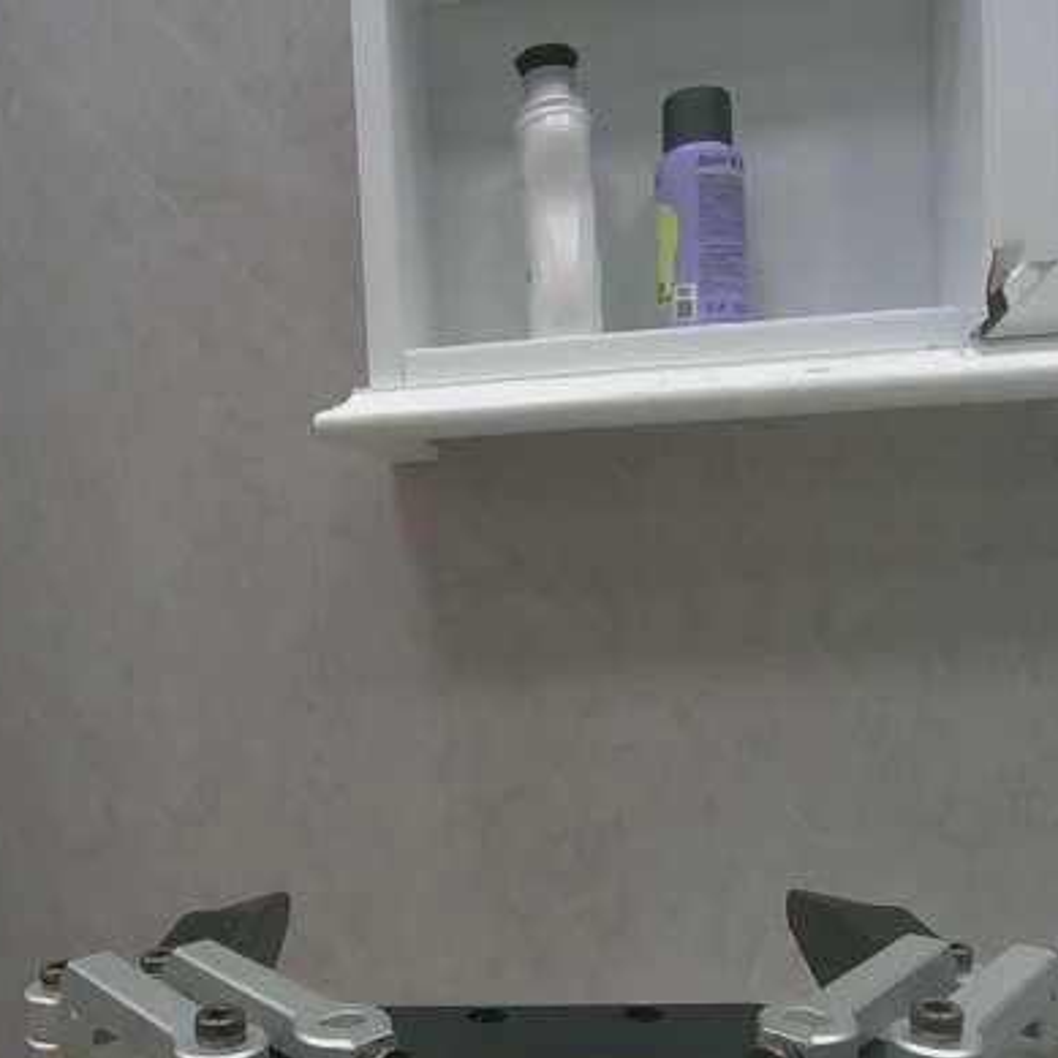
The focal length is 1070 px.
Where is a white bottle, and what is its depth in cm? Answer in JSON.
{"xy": [556, 191], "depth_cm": 50.0}
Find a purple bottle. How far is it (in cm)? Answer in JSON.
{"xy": [705, 205], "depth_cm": 49.3}
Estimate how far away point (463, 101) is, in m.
0.570
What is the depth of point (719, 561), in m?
0.567
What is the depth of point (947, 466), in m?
0.543
